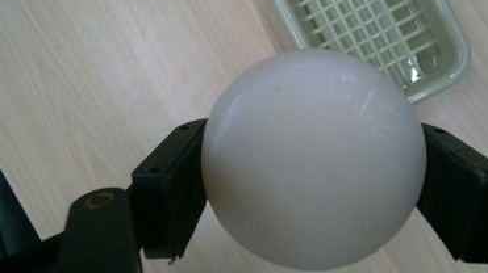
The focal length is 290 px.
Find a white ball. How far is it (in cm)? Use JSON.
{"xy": [312, 158], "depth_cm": 7.4}
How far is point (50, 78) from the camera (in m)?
0.208
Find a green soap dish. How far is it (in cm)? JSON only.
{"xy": [368, 20], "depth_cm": 18.1}
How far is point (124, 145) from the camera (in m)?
0.207
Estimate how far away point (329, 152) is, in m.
0.074
